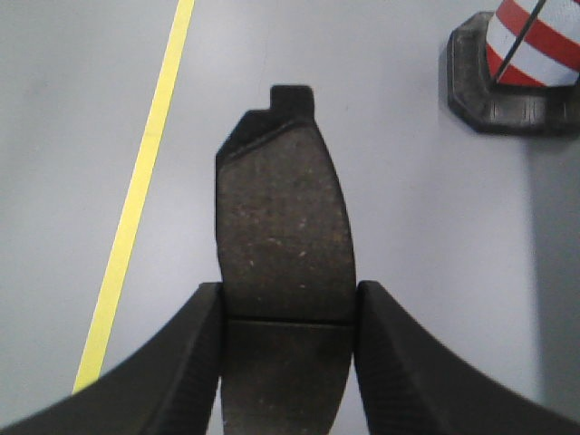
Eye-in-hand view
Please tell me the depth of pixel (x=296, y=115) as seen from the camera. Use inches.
4.6 inches

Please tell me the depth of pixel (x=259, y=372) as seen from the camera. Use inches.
4.9 inches

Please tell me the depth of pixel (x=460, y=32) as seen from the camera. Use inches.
49.1 inches

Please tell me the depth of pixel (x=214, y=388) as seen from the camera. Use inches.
4.1 inches

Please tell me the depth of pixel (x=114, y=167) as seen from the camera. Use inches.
49.8 inches

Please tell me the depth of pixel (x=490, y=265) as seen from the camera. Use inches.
41.3 inches

